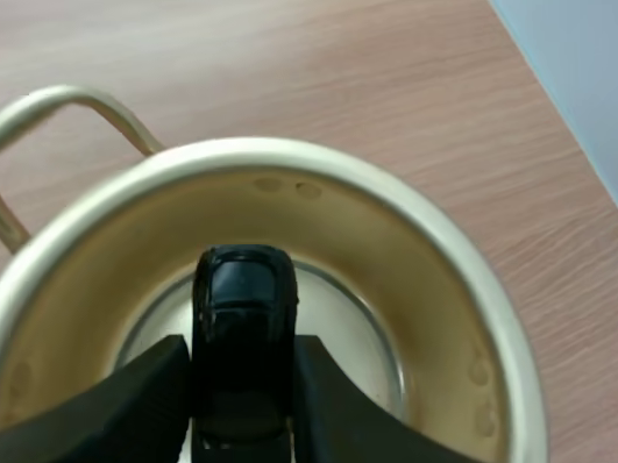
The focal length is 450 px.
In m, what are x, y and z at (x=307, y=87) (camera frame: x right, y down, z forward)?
(-0.001, -0.080, 0.249)

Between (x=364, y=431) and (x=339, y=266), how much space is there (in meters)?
0.128

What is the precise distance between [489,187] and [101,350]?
0.198 meters

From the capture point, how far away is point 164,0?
0.261m

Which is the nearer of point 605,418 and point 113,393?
point 113,393

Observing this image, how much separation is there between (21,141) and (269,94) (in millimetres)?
129

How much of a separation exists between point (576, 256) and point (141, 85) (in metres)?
0.242

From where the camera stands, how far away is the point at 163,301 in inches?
7.40

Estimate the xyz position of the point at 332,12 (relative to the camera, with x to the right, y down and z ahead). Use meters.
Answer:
(0.014, -0.132, 0.271)

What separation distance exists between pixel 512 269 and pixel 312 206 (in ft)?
0.377

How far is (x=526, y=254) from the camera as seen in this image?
22.6cm

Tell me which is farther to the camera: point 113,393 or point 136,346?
point 136,346

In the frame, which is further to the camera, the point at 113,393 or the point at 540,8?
the point at 540,8

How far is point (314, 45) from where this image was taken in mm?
260

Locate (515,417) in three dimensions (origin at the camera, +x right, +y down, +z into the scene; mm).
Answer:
(61, 55, 135)

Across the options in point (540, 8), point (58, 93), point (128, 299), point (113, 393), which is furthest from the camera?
point (540, 8)

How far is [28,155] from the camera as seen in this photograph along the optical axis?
219mm

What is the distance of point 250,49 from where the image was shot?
25.5 cm

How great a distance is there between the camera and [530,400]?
0.138 meters

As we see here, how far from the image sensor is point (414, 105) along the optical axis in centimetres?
25.2

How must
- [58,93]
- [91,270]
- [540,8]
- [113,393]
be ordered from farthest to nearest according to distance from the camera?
[540,8] → [58,93] → [91,270] → [113,393]

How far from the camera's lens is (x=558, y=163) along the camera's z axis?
24.6 cm
